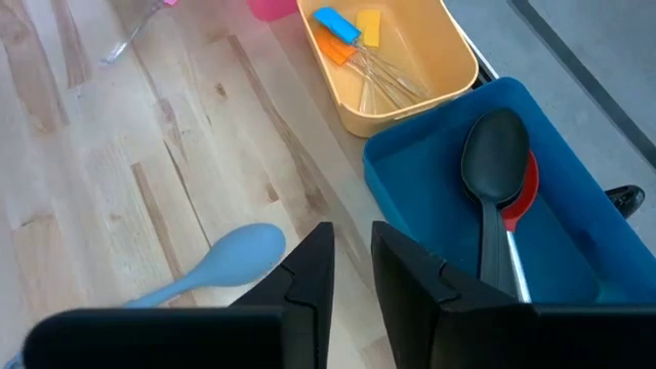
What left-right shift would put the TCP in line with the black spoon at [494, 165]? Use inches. Roughly 6 inches right for the black spoon at [494, 165].
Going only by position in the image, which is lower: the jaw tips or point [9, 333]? In the image, point [9, 333] appears lower than the jaw tips.
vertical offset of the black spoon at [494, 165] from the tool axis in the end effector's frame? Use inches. The up/down move of the end effector in its own frame that lines it up with the black spoon at [494, 165] is 2 inches down.
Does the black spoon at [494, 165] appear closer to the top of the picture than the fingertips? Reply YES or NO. YES.
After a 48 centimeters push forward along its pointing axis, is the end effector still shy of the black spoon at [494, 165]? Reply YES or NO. NO
